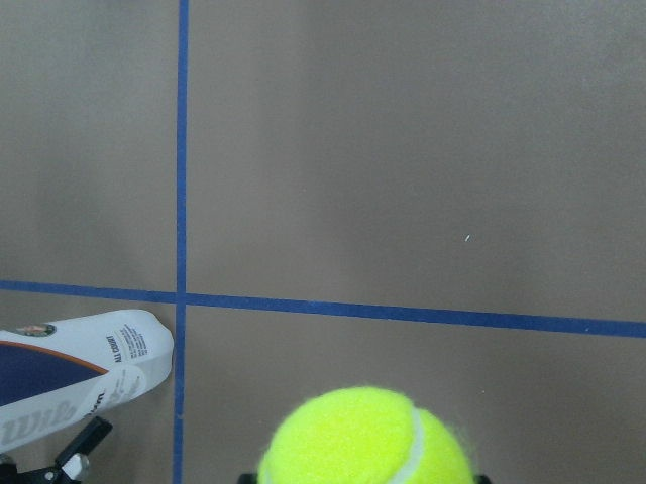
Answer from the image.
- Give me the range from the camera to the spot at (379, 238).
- Approx. 35.3 cm
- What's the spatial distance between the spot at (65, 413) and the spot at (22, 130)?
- Approx. 32.4 cm
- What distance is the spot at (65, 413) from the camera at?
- Approx. 29.7 cm
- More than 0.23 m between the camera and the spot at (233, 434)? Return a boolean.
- True
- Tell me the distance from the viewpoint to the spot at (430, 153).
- Approx. 34.1 cm
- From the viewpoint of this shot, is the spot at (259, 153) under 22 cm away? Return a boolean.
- False
